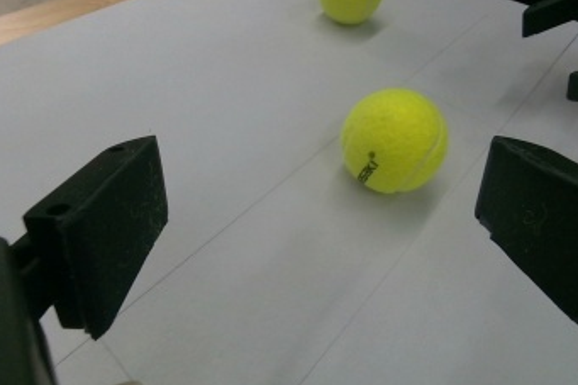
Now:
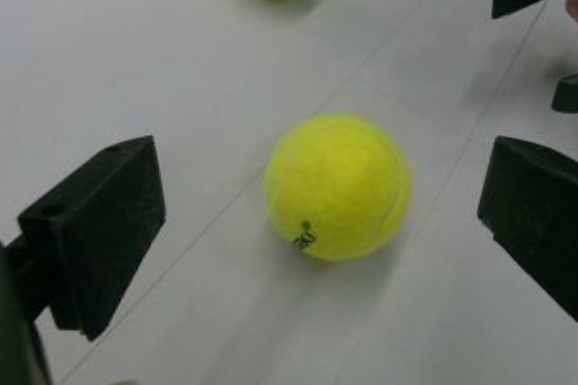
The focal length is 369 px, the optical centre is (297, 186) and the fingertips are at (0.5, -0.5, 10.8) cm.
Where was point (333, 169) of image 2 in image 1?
[393, 115]
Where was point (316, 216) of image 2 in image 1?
[379, 146]
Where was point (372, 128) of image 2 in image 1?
[421, 96]
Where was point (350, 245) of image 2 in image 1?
[402, 171]
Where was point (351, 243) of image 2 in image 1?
[403, 169]
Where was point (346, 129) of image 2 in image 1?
[402, 93]
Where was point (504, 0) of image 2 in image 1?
[532, 23]
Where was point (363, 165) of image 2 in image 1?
[414, 113]
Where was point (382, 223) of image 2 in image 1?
[425, 155]
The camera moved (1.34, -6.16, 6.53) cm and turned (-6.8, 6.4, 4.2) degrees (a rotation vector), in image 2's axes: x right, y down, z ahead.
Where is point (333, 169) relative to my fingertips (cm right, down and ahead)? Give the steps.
Match in image 1: (393, 115)
Lens distortion: small
Without the rotation = (393, 115) rotated by (6.8, -6.4, -4.2) degrees = (345, 65)
Disparity in y = 65 - 169 = -104 px
Pixels from centre = 65 - 186 = -121 px
Depth = (focal length * move down - pixels from centre * move ahead) / disparity = (369 * (-6.16) - (-121) * 6.53) / (-104) = (-2273.04 - (-790.13)) / (-104) = -1482.91 / (-104) = 14.3 cm
Right of the camera = (x - centre x) * depth / focal length = (333 - 297) * 14.3 / 369 = 1.4 cm
Down from the camera = (y - centre y) * depth / focal length = (169 - 186) * 14.3 / 369 = -0.7 cm
From the fingertips = (right, down, depth) - fingertips = (1.4, -0.7, 14.3) - (0.5, -0.5, 10.8) = (0.9, -0.2, 3.5) cm
If I closed now, would that point be between the fingertips? no
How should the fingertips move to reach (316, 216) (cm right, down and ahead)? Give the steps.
Match in image 1: (379, 146)
Lens distortion: small
Without the rotation = (379, 146) rotated by (6.8, -6.4, -4.2) degrees = (333, 98)
Disparity in y = 98 - 216 = -118 px
Pixels from centre = 98 - 186 = -88 px
Depth = (focal length * move down - pixels from centre * move ahead) / disparity = (369 * (-6.16) - (-88) * 6.53) / (-118) = (-2273.04 - (-574.64)) / (-118) = -1698.4 / (-118) = 14.4 cm
Right of the camera = (x - centre x) * depth / focal length = (316 - 297) * 14.4 / 369 = 0.7 cm
Down from the camera = (y - centre y) * depth / focal length = (216 - 186) * 14.4 / 369 = 1.2 cm
From the fingertips = (right, down, depth) - fingertips = (0.7, 1.2, 14.4) - (0.5, -0.5, 10.8) = (0.2, 1.7, 3.6) cm
If I closed now, would that point be between the fingertips? no
